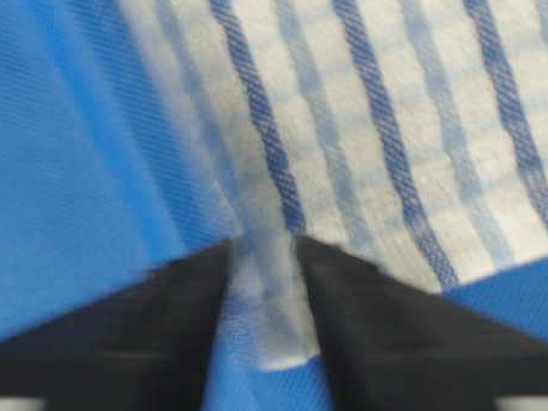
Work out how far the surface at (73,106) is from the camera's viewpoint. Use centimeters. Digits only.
21.1

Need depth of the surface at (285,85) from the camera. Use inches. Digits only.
7.8

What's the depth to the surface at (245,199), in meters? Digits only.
0.202

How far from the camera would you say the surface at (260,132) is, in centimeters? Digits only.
20.0

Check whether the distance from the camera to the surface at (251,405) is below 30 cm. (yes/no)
yes

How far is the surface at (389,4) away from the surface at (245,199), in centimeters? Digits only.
5.9

